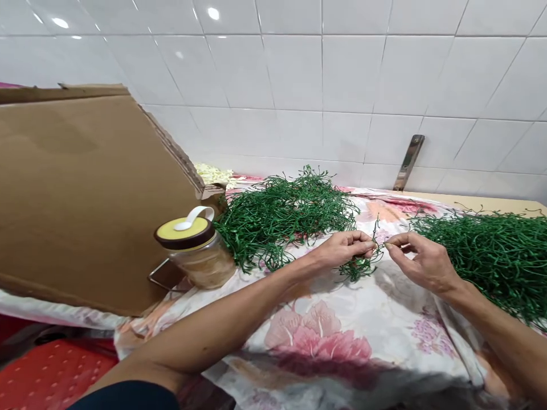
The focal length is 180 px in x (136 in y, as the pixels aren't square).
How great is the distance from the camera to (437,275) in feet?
0.687

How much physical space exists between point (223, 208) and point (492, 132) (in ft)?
2.603

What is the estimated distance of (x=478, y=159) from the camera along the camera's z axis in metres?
0.410

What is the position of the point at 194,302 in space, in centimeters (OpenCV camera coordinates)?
(-12.7, 22.7, 39.0)

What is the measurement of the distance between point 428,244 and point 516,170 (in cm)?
61.1

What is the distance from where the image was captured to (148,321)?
0.383 m

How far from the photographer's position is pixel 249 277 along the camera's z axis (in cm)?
40.8

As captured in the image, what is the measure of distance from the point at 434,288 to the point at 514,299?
0.612ft

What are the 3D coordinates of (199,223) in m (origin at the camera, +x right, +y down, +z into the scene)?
(-0.098, 0.035, 0.320)

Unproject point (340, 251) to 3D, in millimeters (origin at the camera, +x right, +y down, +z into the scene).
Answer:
(104, 98, 273)

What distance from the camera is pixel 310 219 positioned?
447 mm

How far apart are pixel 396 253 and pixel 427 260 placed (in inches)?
1.88

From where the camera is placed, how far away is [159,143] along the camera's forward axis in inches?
15.01

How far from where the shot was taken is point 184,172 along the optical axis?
0.423m

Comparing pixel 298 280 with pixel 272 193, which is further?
pixel 272 193

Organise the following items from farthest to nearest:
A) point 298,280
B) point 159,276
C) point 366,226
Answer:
1. point 366,226
2. point 159,276
3. point 298,280

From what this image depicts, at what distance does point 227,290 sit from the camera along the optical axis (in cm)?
38.2

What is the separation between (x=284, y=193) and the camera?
51.3 centimetres

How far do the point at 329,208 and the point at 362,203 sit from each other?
171 mm

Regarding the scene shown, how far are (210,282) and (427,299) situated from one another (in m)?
0.396

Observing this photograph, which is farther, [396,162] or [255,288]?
[396,162]

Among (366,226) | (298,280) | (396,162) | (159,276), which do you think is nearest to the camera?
(298,280)

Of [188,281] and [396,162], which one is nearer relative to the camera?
[188,281]
